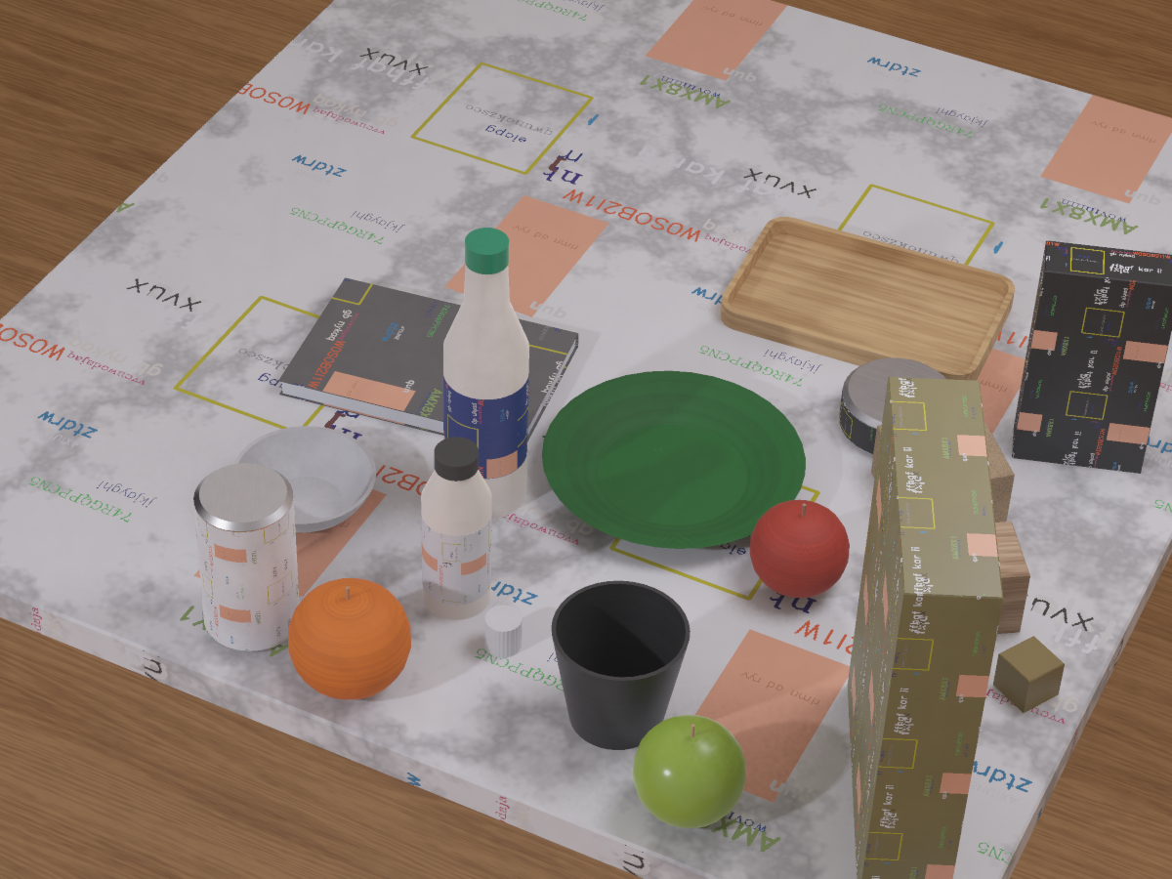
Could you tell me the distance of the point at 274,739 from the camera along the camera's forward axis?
2.854 m

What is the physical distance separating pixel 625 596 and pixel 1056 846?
1.036 m

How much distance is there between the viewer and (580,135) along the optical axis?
2.397 meters

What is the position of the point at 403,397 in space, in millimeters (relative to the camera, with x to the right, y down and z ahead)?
(-136, -32, 2119)

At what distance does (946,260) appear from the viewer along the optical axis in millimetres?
2257

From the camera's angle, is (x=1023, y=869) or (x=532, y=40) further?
(x=1023, y=869)

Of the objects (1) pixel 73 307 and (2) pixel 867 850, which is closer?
(2) pixel 867 850

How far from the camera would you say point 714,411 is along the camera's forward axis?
2123 mm

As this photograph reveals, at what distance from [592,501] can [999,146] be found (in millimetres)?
578

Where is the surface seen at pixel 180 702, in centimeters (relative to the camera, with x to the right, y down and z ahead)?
(-41.4, 26.8, 288.8)

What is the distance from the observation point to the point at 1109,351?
2.028 m

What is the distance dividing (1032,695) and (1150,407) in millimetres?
268

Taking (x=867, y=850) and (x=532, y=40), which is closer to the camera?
(x=867, y=850)

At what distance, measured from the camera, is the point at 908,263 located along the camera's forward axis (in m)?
2.268

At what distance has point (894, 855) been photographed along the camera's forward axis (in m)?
1.757

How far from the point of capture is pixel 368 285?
7.270 feet

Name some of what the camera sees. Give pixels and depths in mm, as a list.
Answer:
- can (246, 556): 1873 mm
- cup (618, 648): 1911 mm

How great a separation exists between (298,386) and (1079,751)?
1.094 meters
